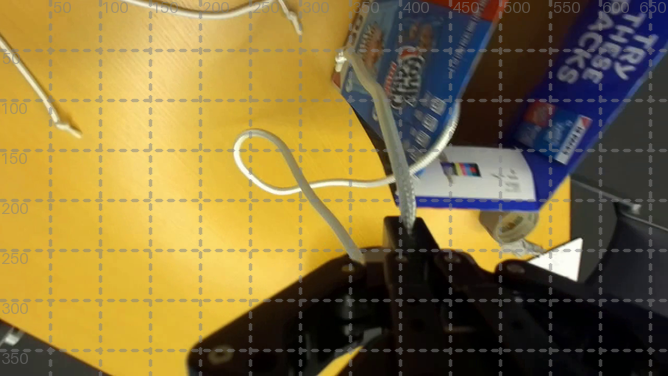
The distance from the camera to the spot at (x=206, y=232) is 57 centimetres.
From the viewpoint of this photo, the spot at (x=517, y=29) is 44 centimetres away.
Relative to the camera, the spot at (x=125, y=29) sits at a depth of 39 centimetres.
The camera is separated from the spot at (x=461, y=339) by 9 centimetres.
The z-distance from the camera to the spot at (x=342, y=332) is 12 centimetres.
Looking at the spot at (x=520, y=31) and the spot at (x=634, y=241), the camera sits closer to the spot at (x=520, y=31).
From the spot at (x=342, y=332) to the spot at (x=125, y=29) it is 41 centimetres.
